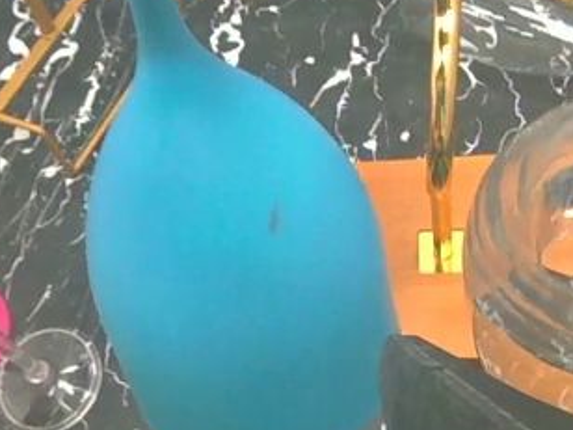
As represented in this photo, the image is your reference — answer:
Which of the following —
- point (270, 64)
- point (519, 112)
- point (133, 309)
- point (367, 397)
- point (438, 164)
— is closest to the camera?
point (133, 309)

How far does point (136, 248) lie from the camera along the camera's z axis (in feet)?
0.607

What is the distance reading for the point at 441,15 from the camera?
30.0cm

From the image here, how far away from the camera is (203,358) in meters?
0.196

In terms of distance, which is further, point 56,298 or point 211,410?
point 56,298

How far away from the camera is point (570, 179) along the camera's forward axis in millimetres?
210

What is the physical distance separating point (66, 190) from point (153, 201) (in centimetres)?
37.8

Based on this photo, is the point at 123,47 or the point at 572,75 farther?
the point at 123,47

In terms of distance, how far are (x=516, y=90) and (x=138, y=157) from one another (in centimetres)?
38.2

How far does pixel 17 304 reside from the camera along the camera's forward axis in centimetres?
49.6

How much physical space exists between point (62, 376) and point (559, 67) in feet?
1.152

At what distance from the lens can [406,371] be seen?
137 millimetres

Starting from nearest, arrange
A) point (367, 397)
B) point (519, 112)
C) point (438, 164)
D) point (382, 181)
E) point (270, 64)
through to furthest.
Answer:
point (367, 397) < point (438, 164) < point (382, 181) < point (519, 112) < point (270, 64)

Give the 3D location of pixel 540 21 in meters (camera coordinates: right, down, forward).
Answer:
(0.156, -0.120, 0.538)

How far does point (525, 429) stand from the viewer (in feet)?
0.325

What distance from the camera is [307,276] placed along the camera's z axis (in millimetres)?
193

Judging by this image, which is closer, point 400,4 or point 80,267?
point 80,267

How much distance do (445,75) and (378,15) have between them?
0.920ft

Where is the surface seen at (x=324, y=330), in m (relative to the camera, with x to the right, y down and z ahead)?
(0.009, 0.029, 0.202)

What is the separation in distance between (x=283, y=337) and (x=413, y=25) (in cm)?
39.9

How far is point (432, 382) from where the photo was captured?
12.4cm

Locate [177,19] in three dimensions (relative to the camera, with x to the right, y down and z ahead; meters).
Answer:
(-0.022, -0.039, 0.161)
